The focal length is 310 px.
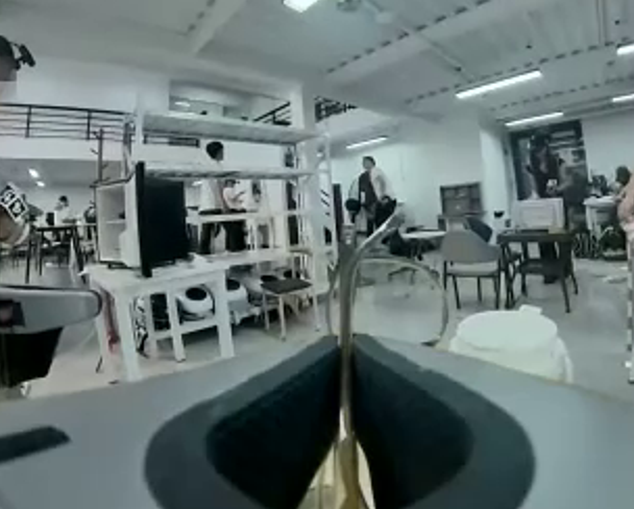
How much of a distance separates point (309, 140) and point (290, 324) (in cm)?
208.8

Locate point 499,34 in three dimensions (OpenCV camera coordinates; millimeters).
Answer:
(2089, -2443, 2656)

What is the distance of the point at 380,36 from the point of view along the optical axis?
112.86 inches

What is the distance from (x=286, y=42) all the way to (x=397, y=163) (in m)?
2.658

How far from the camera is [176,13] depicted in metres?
2.224

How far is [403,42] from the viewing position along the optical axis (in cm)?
290.0

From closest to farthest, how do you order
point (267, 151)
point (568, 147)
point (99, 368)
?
1. point (99, 368)
2. point (568, 147)
3. point (267, 151)

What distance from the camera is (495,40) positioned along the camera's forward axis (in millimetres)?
2795

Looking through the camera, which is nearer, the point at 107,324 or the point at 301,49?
the point at 107,324

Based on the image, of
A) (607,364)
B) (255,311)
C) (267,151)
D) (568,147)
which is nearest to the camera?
(607,364)

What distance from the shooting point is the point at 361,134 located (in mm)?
4637

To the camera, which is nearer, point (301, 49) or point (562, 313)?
point (562, 313)

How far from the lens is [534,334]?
0.192 m

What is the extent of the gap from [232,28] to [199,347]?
2.953 metres

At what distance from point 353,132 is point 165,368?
395.8 centimetres

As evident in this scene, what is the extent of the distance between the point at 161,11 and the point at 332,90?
2.372 metres

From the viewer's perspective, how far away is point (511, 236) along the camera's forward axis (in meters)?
2.265

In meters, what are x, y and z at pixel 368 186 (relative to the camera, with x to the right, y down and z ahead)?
(0.667, -0.877, 4.006)

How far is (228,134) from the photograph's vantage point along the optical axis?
9.401ft

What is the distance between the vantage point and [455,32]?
246.4 cm

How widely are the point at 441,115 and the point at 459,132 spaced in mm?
407

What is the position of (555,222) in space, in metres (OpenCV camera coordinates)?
(1.960, -0.187, 2.179)

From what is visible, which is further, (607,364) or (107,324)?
(107,324)
